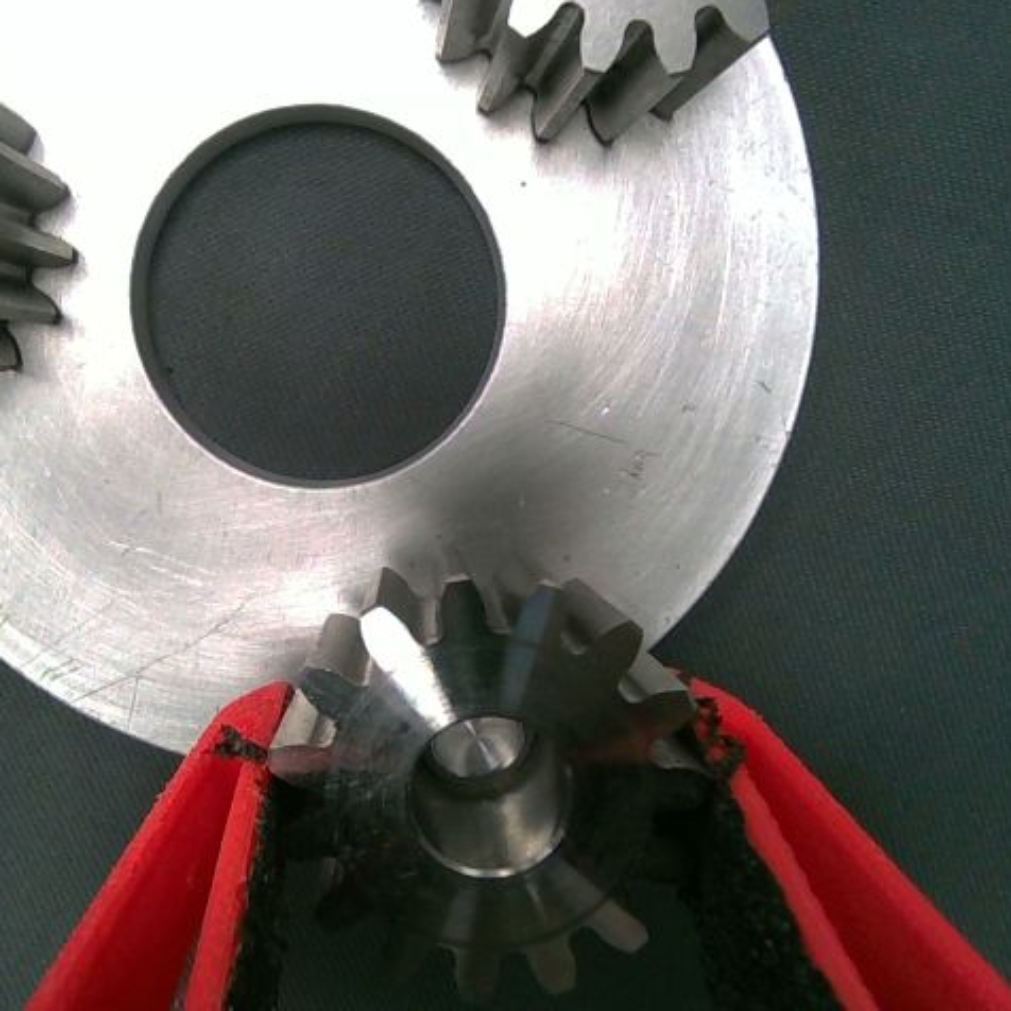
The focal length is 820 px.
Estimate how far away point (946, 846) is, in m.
0.136
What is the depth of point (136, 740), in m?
0.126
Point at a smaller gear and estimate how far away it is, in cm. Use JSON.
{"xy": [478, 740], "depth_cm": 8.2}
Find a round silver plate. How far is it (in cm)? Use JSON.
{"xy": [151, 580], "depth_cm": 11.7}
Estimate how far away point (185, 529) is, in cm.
11.6
